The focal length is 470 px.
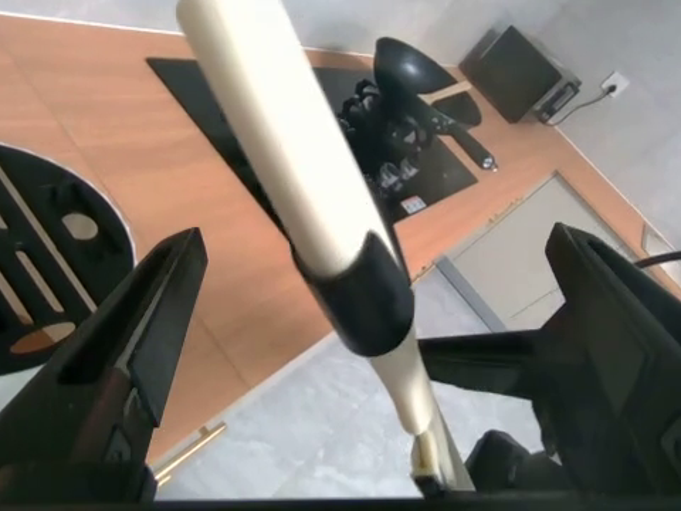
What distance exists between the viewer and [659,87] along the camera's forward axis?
166.9 centimetres

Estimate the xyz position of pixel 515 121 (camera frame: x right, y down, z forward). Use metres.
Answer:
(0.641, -0.492, 1.678)

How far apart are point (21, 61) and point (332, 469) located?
50.86 inches

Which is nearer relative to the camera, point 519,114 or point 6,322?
point 6,322

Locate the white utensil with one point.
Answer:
(275, 128)

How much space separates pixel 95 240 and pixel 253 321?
0.30 m

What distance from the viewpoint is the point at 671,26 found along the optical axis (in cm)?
159.7

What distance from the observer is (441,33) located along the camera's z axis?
1466 millimetres

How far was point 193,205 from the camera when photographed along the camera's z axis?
600mm

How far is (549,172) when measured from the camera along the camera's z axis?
5.140ft

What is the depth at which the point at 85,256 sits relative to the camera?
0.811 feet

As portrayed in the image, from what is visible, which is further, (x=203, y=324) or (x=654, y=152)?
(x=654, y=152)

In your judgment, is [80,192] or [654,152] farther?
[654,152]

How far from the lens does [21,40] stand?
60.2 cm

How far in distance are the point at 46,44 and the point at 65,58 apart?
1.17 inches

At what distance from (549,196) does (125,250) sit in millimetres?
1697

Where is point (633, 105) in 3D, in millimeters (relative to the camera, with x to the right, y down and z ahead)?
(1115, -571, 1725)

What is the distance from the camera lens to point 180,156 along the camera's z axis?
2.103 feet
